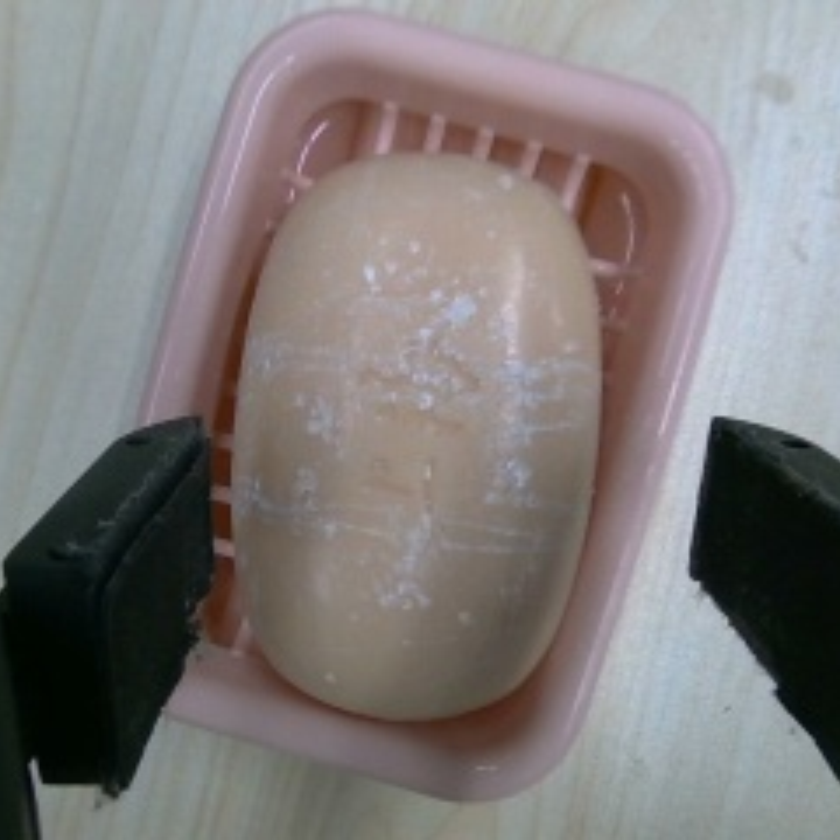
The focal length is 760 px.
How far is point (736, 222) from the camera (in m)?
0.150
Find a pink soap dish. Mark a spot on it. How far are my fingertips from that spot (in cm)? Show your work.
Where the fingertips would meet: at (453, 470), depth: about 11.4 cm
Pink soap dish: at (358, 85), depth: about 13.5 cm
Forward = object depth - fingertip depth = 13.5 - 11.4 = 2.1 cm
Right of the fingertips: about -1.5 cm
Down from the fingertips: about -6.7 cm
Straight-line distance = sqrt(forward^2 + right^2 + down^2) = sqrt(2.1^2 + (-1.5)^2 + (-6.7)^2) = 7.2 cm
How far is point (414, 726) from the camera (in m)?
0.127
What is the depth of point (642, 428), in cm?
12.2
